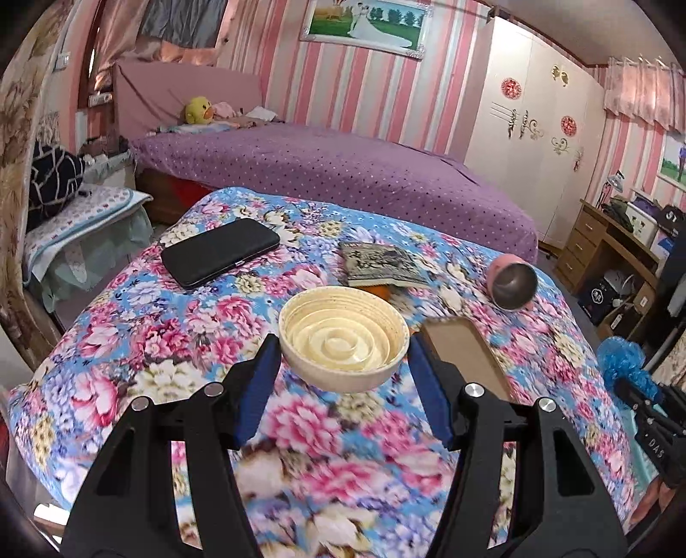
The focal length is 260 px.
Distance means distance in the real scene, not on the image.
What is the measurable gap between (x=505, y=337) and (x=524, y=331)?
49 millimetres

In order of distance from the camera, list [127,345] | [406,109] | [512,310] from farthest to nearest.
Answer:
1. [406,109]
2. [512,310]
3. [127,345]

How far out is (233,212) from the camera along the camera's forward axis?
1.310 feet

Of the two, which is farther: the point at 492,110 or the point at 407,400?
the point at 492,110

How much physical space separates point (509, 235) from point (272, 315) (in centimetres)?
105.8

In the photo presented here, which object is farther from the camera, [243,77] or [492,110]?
[243,77]

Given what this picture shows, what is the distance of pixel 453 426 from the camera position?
60 mm

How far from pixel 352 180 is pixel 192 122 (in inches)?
51.31

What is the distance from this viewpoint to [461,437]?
0.057 metres

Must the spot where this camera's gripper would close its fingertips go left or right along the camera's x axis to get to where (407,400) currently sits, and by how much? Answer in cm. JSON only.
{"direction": "right", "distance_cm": 5.5}

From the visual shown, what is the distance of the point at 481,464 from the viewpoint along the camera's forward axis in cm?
4.2

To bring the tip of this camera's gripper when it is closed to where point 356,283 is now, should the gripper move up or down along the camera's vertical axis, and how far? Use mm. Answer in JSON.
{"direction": "up", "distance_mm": 24}

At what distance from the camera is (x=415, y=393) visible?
0.687ft

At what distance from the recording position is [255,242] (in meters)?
0.332

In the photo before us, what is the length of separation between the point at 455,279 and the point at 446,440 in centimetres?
33.8

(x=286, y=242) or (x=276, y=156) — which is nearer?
(x=286, y=242)

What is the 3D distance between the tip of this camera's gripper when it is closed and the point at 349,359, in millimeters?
20

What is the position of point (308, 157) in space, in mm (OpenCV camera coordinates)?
(-136, -460, 984)

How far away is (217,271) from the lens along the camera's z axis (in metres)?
0.280

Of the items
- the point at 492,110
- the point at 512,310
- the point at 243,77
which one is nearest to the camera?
the point at 512,310

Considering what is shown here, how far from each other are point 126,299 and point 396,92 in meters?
2.935

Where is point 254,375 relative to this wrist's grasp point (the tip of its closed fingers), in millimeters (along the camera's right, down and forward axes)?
(-29, -1, -50)

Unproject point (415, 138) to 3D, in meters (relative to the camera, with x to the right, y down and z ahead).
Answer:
(0.787, -1.452, 2.524)

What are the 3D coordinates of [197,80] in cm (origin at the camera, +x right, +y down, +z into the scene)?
(-109.1, -145.6, 137.5)

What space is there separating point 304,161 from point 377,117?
2001 millimetres

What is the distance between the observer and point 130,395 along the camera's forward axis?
0.450 feet

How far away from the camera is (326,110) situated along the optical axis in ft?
8.159
